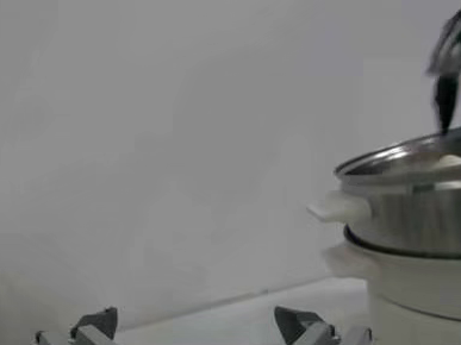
Operator: How much length does the white handle at (343, 208) have? Tell me briefly.
Robot: Probably 2.4 in.
Operator: How far off is the white handle at (343, 208) from whoever took this picture? Tell me briefly.
Robot: 14.7 in.
